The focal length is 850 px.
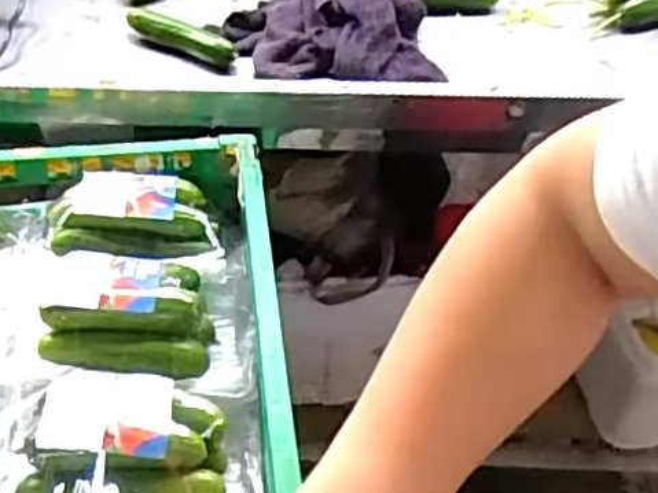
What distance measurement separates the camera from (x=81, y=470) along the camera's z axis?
0.514 meters

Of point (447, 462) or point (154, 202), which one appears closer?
point (447, 462)

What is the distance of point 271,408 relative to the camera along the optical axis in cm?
54.0

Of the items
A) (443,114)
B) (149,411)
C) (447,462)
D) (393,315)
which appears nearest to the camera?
(447,462)

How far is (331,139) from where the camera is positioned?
0.808 metres

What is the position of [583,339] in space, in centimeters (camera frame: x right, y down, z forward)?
(11.4, 4.2, 40.2)

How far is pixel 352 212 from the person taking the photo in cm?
112.3

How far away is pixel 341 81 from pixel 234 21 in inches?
6.25

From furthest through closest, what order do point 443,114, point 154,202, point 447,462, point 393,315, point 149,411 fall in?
point 393,315
point 443,114
point 154,202
point 149,411
point 447,462

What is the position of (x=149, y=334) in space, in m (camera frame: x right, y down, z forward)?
(-0.127, 0.062, 0.594)

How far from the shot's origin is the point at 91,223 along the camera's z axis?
679mm

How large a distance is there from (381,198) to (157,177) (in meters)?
0.456

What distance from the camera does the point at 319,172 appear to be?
1.093 m

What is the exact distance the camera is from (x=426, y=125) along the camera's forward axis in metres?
0.795

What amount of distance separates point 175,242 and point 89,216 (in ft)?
0.238

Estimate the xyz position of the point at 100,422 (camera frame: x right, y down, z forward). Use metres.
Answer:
(-0.143, 0.110, 0.523)

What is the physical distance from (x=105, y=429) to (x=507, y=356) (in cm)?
26.0

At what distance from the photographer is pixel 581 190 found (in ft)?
1.223

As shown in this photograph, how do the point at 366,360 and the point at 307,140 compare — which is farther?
the point at 366,360

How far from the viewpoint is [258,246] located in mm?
662

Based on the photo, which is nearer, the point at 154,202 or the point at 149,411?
the point at 149,411

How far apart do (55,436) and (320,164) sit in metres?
0.636

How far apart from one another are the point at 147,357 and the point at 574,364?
296mm
